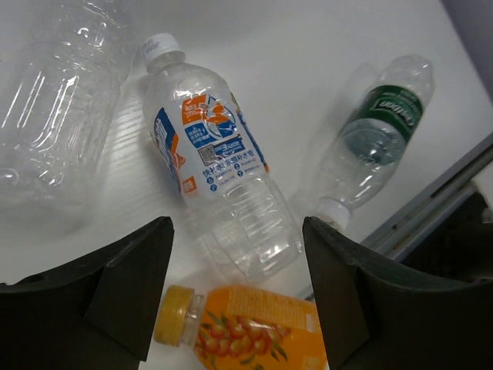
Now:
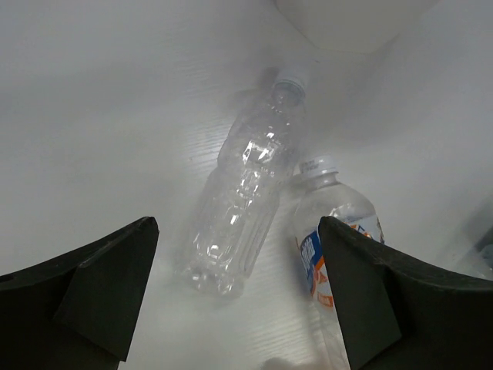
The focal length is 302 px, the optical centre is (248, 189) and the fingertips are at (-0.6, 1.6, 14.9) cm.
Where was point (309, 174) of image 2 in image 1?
[150, 56]
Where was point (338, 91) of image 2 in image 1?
out of view
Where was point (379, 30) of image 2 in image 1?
out of view
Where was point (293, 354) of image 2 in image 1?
[175, 269]
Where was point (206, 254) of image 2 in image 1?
[17, 139]
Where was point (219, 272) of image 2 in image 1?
[40, 161]
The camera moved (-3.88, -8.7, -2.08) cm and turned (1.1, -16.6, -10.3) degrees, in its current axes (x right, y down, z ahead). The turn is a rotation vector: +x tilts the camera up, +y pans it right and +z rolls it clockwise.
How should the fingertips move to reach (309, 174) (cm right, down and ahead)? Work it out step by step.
In image 1: (150, 56)
Lens distortion: small
With the camera's turn undone = (150, 56) rotated by (-1.1, 16.6, 10.3) degrees = (264, 61)
Shift in y = 61 - 174 = -113 px
Pixels from centre = 61 - 189 = -128 px
Depth = (focal length * move down - pixels from centre * move ahead) / shift = (302 * (-8.7) - (-128) * (-2.08)) / (-113) = (-2627.4 - 266.24) / (-113) = -2893.64 / (-113) = 25.6 cm
Right of the camera = (x - centre x) * depth / focal length = (309 - 248) * 25.6 / 302 = 5.2 cm
Down from the camera = (y - centre y) * depth / focal length = (174 - 189) * 25.6 / 302 = -1.3 cm
From the fingertips = (right, down, depth) - fingertips = (5.2, -1.3, 25.6) - (-0.6, 1.6, 14.9) = (5.8, -2.9, 10.7) cm
Would closing now pinch that exact spot? no
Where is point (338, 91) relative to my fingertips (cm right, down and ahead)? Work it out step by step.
In image 1: out of view, so can't triangulate
Depth by eye: about 31.4 cm
Right of the camera = (x - centre x) * depth / focal length = (338 - 248) * 31.4 / 302 = 9.4 cm
Down from the camera = (y - centre y) * depth / focal length = (91 - 189) * 31.4 / 302 = -10.2 cm
From the fingertips = (right, down, depth) - fingertips = (9.4, -10.2, 31.4) - (-0.6, 1.6, 14.9) = (10.0, -11.8, 16.5) cm
Would closing now pinch that exact spot? no
